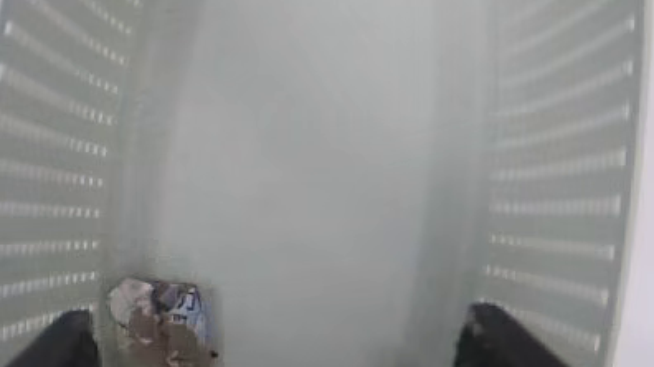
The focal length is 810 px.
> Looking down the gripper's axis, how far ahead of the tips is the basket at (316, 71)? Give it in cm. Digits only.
17.3
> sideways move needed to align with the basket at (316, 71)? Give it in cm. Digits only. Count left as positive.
-1.9
